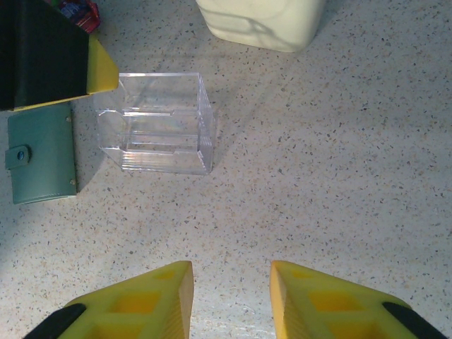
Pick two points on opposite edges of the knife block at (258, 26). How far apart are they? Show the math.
Actual span ≈ 11.0 cm
Edge pixels: (207, 26), (318, 26)
Span in the image = 318 − 207 = 111 px
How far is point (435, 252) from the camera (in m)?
0.250
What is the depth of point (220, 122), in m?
0.294
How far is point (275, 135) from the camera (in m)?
0.283
